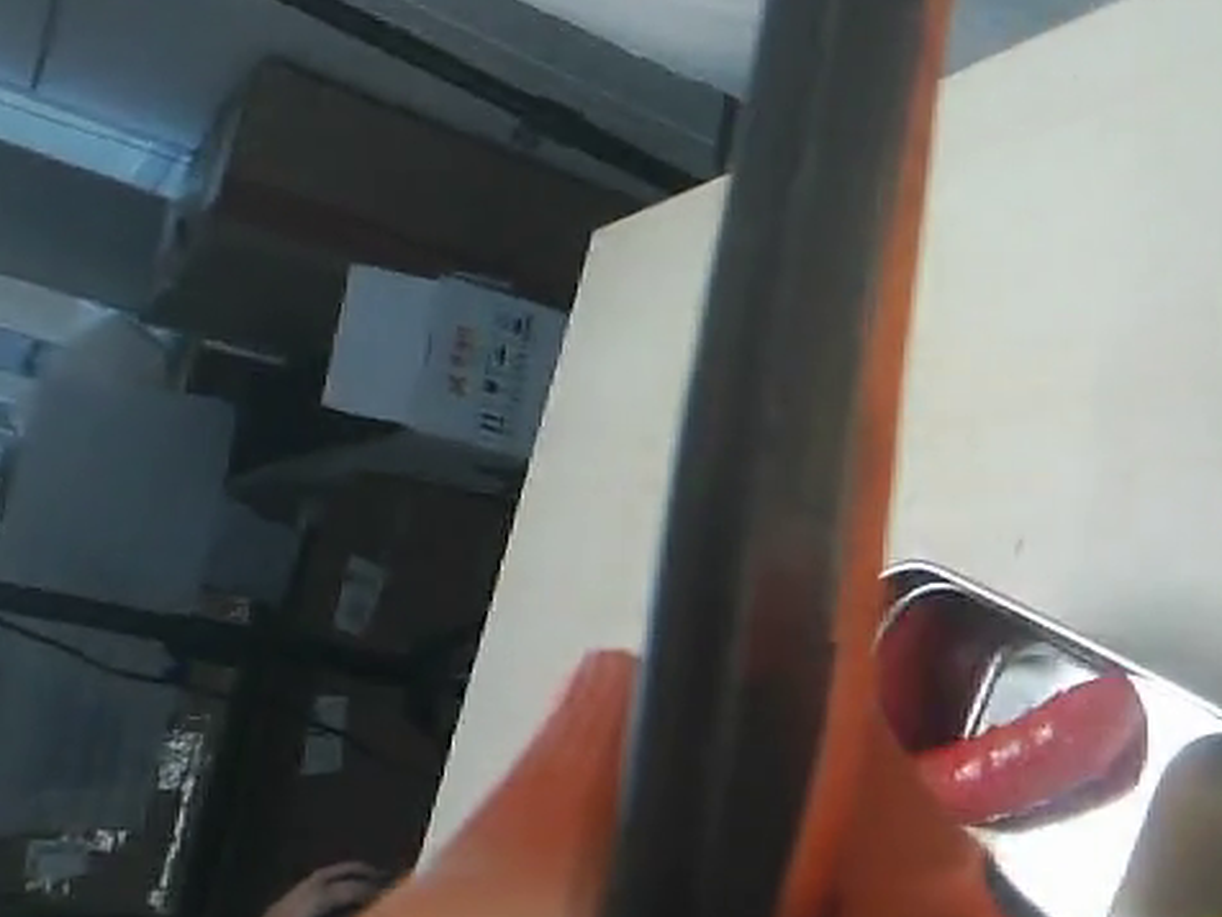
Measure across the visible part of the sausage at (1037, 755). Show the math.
Physical size ≈ 2.8 cm
Edges: (1021, 717), (1056, 800)
Size in the image = sqrt((1056 - 1021)^2 + (800 - 717)^2) = 90 px
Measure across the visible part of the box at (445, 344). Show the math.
Physical size ≈ 20.8 cm
Edges: (420, 433), (463, 282)
Size in the image = sqrt((463 - 420)^2 + (433 - 282)^2) = 157 px
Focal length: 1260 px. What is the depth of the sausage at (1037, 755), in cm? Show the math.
Depth = focal length * physical size / size in the image = 1260 * 2.8 / 90 = 39.2 cm
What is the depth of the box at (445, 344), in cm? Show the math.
Depth = focal length * physical size / size in the image = 1260 * 20.8 / 157 = 166.9 cm
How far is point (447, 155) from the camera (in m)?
1.847
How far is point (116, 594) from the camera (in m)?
1.869
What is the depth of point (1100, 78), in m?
0.523
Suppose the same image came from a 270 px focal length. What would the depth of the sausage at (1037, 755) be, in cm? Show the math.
Depth = focal length * physical size / size in the image = 270 * 2.8 / 90 = 8.4 cm
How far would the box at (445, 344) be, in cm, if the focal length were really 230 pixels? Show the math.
Depth = focal length * physical size / size in the image = 230 * 20.8 / 157 = 30.5 cm
